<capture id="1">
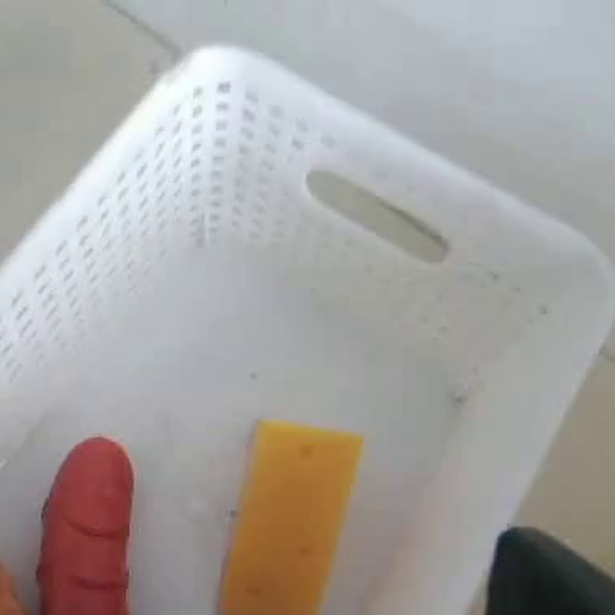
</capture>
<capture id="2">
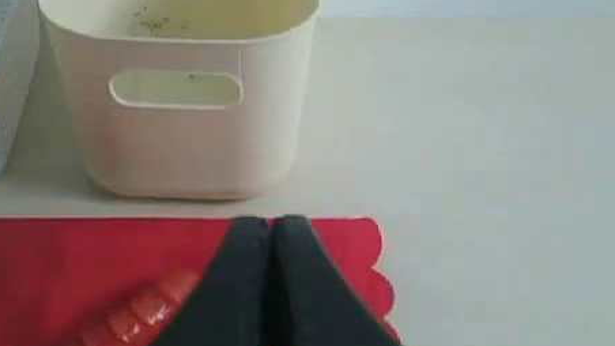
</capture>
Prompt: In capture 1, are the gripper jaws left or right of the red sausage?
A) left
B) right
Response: B

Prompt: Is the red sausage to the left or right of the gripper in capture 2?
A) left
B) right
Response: A

